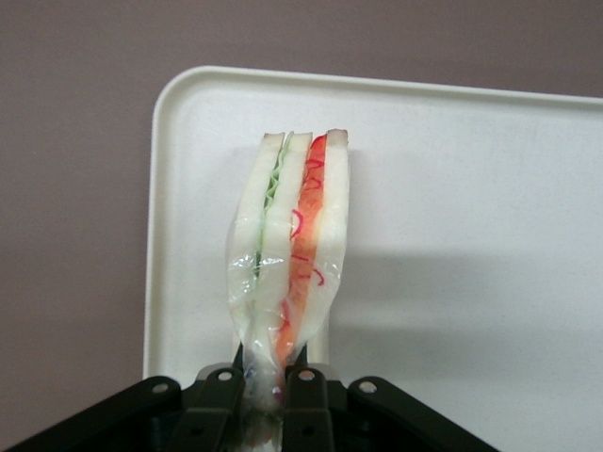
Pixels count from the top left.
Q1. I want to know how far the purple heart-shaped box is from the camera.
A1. No purple heart-shaped box in view, so I can't say.

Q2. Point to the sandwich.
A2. (288, 254)

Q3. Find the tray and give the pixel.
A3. (471, 235)

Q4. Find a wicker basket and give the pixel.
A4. I'd need a view that shows the wicker basket, and this one doesn't.

